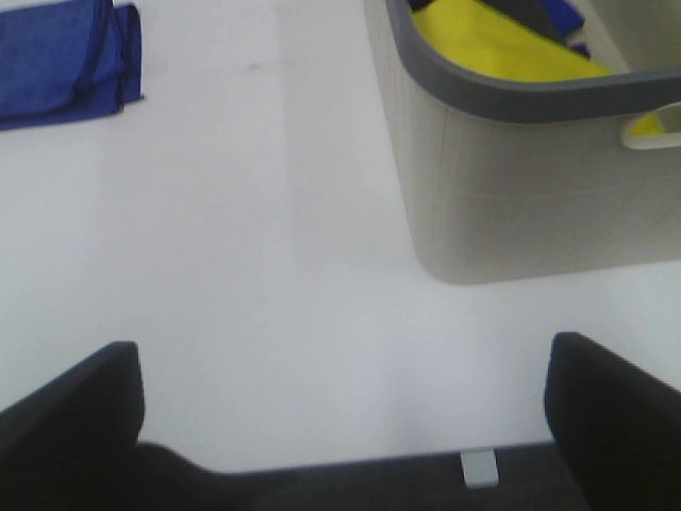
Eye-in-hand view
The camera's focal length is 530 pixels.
left/right + up/down from the gripper's centerline to the yellow cloth at <469, 32>
Give it in cm.
10.7 centimeters right / 7.2 centimeters up.
How far into the scene is the yellow cloth at <469, 32>, counting from the camera? Give it in cm.
41.7 centimeters.
